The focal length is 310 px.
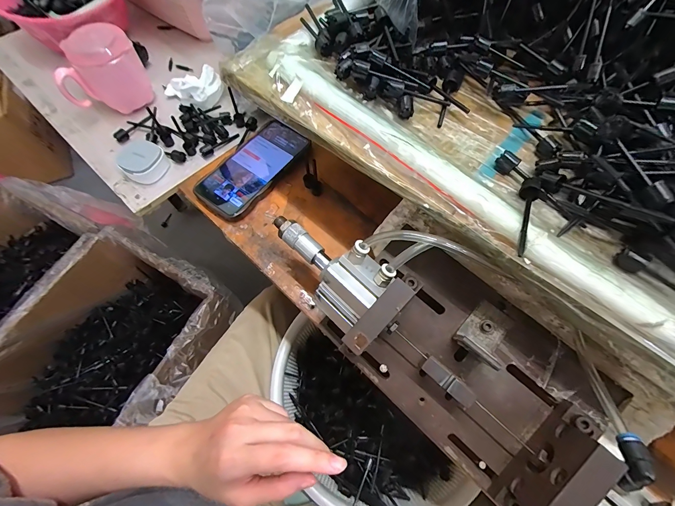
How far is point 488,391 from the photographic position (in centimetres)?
28.6

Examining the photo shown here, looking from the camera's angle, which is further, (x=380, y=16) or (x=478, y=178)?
(x=380, y=16)

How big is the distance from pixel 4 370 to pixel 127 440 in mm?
559

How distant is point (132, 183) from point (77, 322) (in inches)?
19.85

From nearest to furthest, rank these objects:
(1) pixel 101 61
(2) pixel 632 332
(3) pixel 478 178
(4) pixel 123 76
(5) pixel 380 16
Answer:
(2) pixel 632 332 → (3) pixel 478 178 → (5) pixel 380 16 → (1) pixel 101 61 → (4) pixel 123 76

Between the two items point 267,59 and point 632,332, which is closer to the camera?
point 632,332

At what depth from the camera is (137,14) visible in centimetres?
50.3

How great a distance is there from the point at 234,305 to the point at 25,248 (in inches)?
23.03

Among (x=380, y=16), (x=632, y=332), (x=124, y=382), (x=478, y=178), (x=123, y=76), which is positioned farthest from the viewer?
(x=124, y=382)

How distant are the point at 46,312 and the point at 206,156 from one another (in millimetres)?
526

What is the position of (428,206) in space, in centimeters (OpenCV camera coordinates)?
(7.6, -3.8, 25.4)

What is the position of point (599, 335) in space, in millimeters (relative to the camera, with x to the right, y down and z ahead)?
(189, 59, 222)

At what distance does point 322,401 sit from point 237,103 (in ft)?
1.57

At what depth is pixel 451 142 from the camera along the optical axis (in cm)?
28.4

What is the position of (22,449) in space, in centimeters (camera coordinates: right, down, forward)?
(-28.0, 17.5, 27.4)

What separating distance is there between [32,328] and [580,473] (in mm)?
879

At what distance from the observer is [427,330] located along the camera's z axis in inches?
12.12

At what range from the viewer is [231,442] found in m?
0.23

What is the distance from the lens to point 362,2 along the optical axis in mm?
361

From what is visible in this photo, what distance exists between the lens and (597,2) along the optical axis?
0.28 meters

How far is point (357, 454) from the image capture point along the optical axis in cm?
45.5

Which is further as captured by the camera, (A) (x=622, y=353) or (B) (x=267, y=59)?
(B) (x=267, y=59)

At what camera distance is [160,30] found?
54.7 cm
